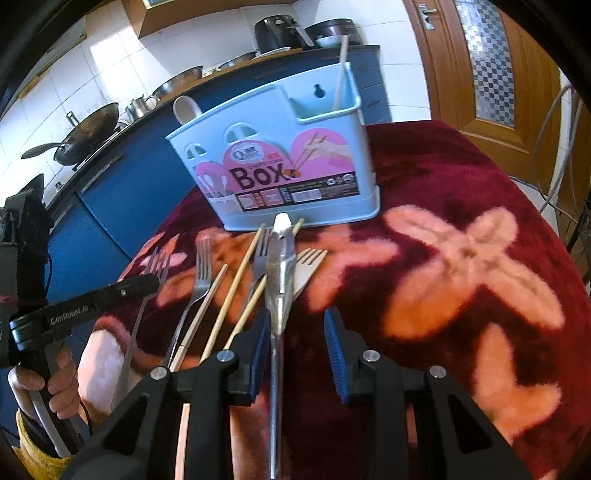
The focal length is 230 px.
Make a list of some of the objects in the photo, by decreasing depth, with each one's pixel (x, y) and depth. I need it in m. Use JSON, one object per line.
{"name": "metal kettle", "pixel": [138, 108], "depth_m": 0.646}
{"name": "metal pan", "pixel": [175, 85], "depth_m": 0.544}
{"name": "blue kitchen cabinet", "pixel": [136, 184], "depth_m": 0.511}
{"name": "metal fork", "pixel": [260, 254], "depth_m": 0.213}
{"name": "metal fork", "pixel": [202, 284], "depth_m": 0.208}
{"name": "metal fork", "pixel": [309, 260], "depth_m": 0.179}
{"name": "wooden chopstick", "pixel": [239, 326], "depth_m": 0.158}
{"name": "wooden chopstick", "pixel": [182, 350], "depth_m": 0.155}
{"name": "wooden chopstick", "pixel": [208, 349], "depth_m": 0.149}

